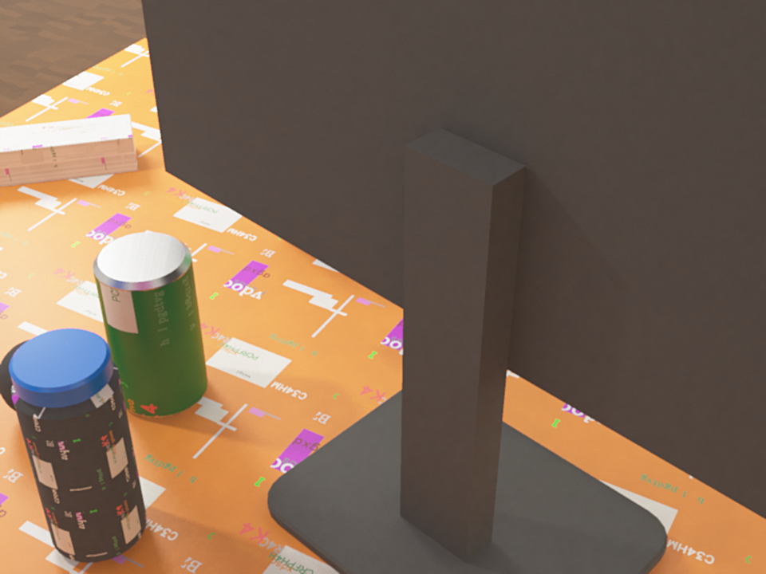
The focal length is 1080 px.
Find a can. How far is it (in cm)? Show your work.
Location: (152, 322)
Opposite edges: (137, 233), (168, 416)
Apparent size = √((168 − 137)² + (416 − 233)²) = 186 px
Actual size ≈ 13.3 cm
Distance = focal length × actual size / apparent size = 1080 × 13.3 / 186 = 77.2 cm
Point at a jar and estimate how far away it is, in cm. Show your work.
Location: (79, 443)
Opposite edges: (28, 458), (129, 431)
Apparent size = √((129 − 28)² + (458 − 431)²) = 105 px
Actual size ≈ 5.8 cm
Distance = focal length × actual size / apparent size = 1080 × 5.8 / 105 = 59.7 cm
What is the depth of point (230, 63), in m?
0.650
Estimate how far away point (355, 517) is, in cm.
69.1
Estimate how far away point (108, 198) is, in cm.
101.6
